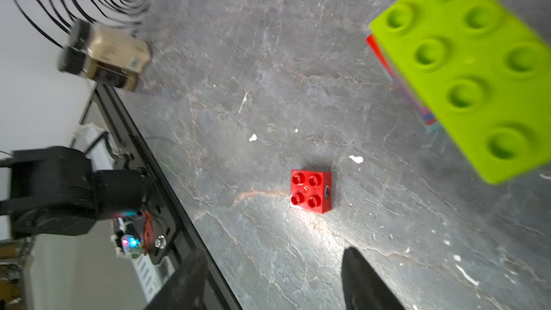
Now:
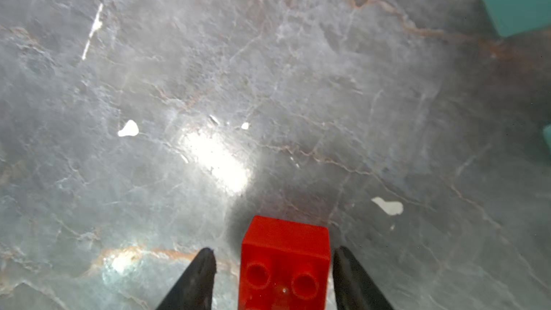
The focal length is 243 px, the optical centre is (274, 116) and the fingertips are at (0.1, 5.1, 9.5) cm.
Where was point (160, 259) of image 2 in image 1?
[262, 195]
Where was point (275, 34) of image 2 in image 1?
[306, 93]
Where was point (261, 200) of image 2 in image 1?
[303, 162]
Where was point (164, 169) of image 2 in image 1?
[265, 153]
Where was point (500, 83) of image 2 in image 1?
[395, 98]
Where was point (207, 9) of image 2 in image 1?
[282, 88]
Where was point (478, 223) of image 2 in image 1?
[397, 162]
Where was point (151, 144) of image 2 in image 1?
[261, 143]
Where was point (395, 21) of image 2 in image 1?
[350, 82]
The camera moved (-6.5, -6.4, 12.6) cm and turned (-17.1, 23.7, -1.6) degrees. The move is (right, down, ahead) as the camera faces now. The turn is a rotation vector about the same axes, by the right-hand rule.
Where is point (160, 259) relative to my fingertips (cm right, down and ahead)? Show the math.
Match in image 1: (262, 195)
Lens distortion: small
Corrected for the turn = (262, 195) rotated by (17.1, -23.7, 1.6) degrees = (154, 121)
Parallax in y = 121 - 259 = -138 px
Pixels from centre = 121 - 116 = 5 px
Depth = (focal length · move down - pixels from centre · move ahead) / parallax = (243 · (-6.4) - 5 · 12.6) / (-138) = (-1555.2 - 63) / (-138) = -1618.2 / (-138) = 11.7 cm
Right of the camera ≈ -5.5 cm
Down from the camera ≈ 6.5 cm
From the fingertips = (right, down, depth) - fingertips = (-5.5, 6.5, 11.7) - (0.1, 5.1, 9.5) = (-5.6, 1.4, 2.2) cm
Would the fingertips close on that exact spot? no
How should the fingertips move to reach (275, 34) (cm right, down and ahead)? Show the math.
Match in image 1: (306, 93)
Lens distortion: small
Corrected for the turn = (306, 93) rotated by (17.1, -23.7, 1.6) degrees = (203, 12)
Parallax in x = 203 - 275 = -72 px
Pixels from centre = 203 - 274 = -71 px
Depth = (focal length · move right - pixels from centre · move ahead) / parallax = (243 · (-6.5) - (-71) · 12.6) / (-72) = (-1579.5 - (-894.6)) / (-72) = -684.9 / (-72) = 9.5 cm
Right of the camera ≈ 0.0 cm
Down from the camera ≈ -3.0 cm
From the fingertips = (right, down, depth) - fingertips = (0.0, -3.0, 9.5) - (0.1, 5.1, 9.5) = (-0.1, -8.1, 0.0) cm
Would the fingertips close on that exact spot? no
